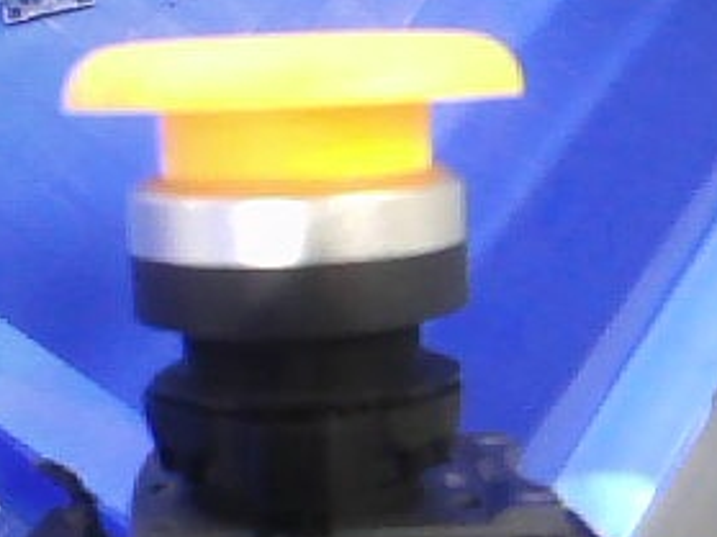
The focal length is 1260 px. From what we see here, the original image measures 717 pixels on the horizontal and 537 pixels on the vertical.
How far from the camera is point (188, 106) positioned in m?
0.11

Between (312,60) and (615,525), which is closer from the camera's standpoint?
(312,60)

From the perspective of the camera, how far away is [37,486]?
220 mm

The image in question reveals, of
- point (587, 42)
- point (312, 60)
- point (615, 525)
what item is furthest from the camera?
point (587, 42)

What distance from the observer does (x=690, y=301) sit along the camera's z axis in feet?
0.77

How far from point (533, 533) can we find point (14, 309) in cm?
29.0

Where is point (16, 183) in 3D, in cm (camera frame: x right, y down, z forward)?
(-10.8, -2.7, 39.7)

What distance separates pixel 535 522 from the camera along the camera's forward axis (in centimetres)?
11.1

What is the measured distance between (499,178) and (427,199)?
326mm

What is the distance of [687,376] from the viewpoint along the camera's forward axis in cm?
22.7

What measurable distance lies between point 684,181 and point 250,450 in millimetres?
354

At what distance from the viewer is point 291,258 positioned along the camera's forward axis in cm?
10.6

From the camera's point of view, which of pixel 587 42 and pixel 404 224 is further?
pixel 587 42

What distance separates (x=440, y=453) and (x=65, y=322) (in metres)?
0.28

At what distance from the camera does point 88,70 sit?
0.11 m

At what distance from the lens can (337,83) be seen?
0.10 meters

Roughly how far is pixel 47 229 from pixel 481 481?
29.5 cm

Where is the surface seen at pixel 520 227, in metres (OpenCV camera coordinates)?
(0.054, -0.014, 0.423)

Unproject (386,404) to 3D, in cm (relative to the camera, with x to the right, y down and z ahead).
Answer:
(0.2, 1.2, 11.0)

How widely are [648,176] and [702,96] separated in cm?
4.2

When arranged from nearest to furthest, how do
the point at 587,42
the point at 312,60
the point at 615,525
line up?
the point at 312,60, the point at 615,525, the point at 587,42

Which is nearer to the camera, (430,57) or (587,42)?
(430,57)

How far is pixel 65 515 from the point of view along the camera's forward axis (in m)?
0.12
